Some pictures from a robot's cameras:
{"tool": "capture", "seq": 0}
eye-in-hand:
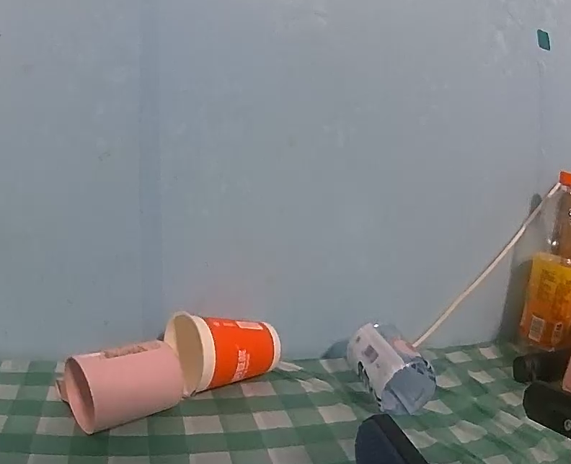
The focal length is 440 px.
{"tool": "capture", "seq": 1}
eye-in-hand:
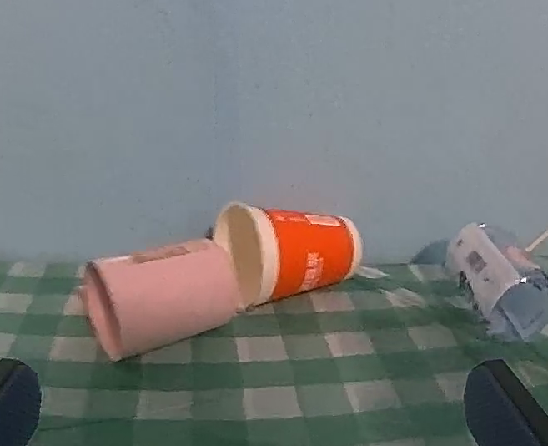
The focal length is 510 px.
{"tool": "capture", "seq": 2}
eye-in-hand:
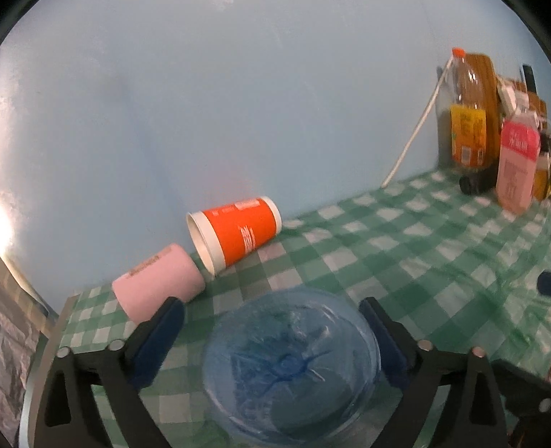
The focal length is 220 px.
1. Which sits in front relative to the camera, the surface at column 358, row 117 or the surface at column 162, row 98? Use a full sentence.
Between the surface at column 358, row 117 and the surface at column 162, row 98, the one more in the foreground is the surface at column 162, row 98.
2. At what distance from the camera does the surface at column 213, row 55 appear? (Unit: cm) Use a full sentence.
The surface at column 213, row 55 appears at a camera distance of 23.0 centimeters.
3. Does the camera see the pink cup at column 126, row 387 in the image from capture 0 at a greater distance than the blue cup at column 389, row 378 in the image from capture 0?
No.
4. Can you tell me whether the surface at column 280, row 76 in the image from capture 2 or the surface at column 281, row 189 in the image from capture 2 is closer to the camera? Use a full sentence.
Between the surface at column 280, row 76 in the image from capture 2 and the surface at column 281, row 189 in the image from capture 2, the one more in the foreground is the surface at column 280, row 76 in the image from capture 2.
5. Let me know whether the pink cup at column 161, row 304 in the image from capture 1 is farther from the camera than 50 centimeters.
No.
